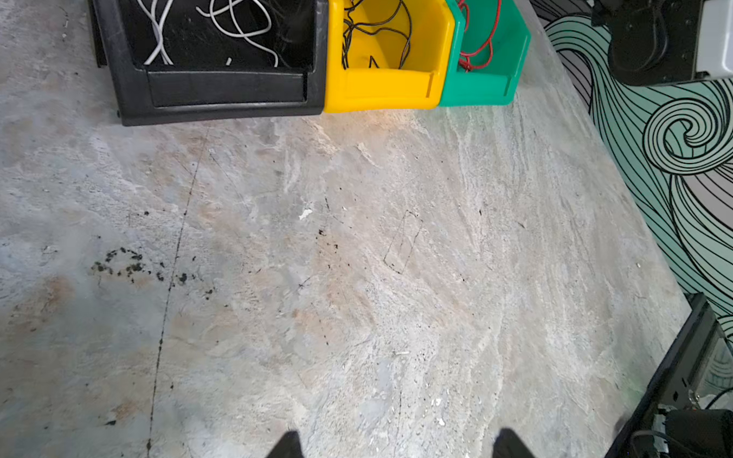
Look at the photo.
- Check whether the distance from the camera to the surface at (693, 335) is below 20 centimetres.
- No
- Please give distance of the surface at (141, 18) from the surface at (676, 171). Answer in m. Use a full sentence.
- In the real scene, the surface at (141, 18) and the surface at (676, 171) are separated by 0.717 metres, point to point.
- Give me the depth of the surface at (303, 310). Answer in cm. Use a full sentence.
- The z-distance from the camera to the surface at (303, 310) is 24.1 centimetres.
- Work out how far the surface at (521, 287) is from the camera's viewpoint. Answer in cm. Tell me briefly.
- The surface at (521, 287) sits 34.8 centimetres from the camera.
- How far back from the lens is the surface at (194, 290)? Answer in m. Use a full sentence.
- Looking through the camera, the surface at (194, 290) is about 0.217 metres away.
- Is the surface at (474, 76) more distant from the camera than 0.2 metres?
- Yes
